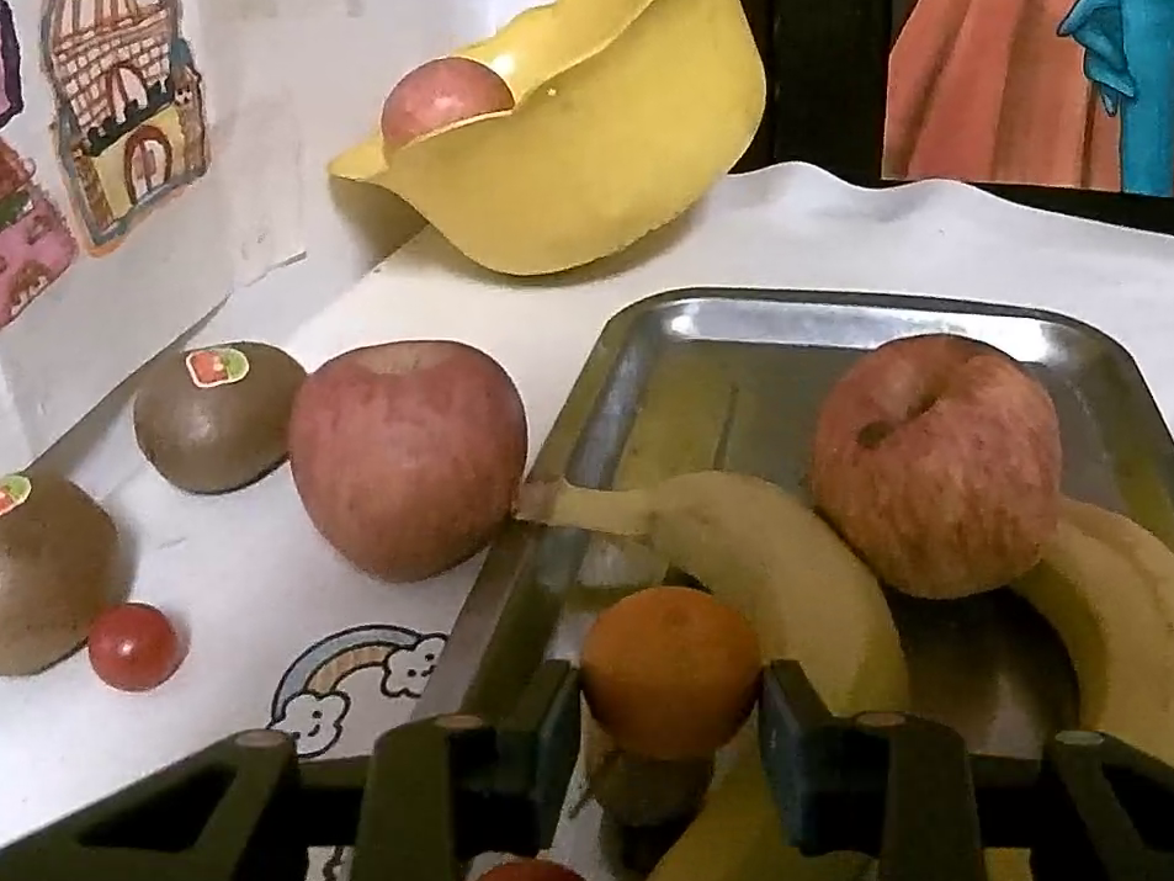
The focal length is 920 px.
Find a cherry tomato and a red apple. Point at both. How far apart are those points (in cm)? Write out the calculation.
Cherry tomato: pixel (137, 648), depth ≈ 20.9 cm
Red apple: pixel (410, 436), depth ≈ 22.8 cm
Offset in the image plane ≈ 9.3 cm
Depth offset = 22.8 − 20.9 = 1.9 cm
Straight-line distance = √(offset in the image plane² + depth offset²) = √(9.3² + 1.9²) = 9.5 cm
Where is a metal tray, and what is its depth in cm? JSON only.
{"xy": [697, 376], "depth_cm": 33.8}
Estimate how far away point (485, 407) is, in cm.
24.0
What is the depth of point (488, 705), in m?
0.20
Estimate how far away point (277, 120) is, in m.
0.36
